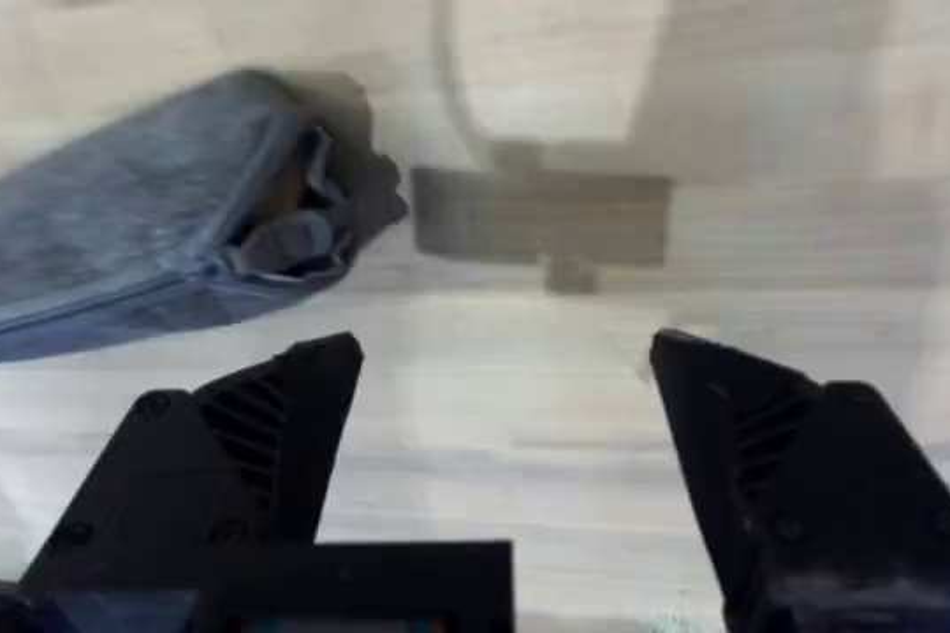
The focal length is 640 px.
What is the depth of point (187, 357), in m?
0.347
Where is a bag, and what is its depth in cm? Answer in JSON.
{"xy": [180, 225], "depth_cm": 21.9}
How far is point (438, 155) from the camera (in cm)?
26.5
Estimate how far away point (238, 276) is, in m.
0.223
